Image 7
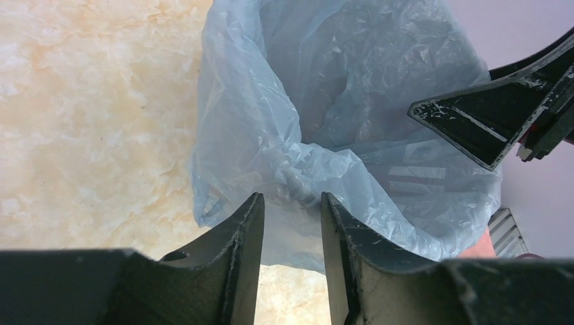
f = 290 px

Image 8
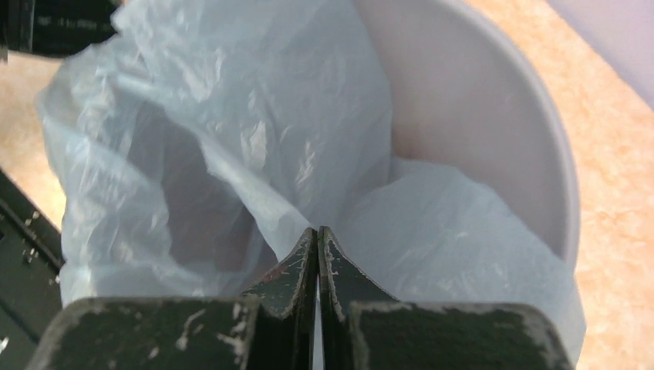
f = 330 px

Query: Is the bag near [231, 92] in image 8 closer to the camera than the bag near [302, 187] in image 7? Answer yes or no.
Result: No
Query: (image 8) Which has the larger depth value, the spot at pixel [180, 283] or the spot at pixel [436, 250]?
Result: The spot at pixel [436, 250]
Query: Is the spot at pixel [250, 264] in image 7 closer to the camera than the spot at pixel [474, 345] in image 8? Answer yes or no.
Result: No
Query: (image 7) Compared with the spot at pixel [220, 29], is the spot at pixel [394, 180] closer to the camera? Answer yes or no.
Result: No
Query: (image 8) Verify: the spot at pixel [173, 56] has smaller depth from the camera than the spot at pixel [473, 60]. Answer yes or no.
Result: Yes
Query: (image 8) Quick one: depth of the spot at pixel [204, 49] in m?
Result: 0.180 meters
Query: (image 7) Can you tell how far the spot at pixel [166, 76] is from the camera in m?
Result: 0.408 meters
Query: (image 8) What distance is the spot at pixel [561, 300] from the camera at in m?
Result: 0.161 meters
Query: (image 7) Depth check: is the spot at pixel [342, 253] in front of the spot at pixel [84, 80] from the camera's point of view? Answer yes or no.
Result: Yes
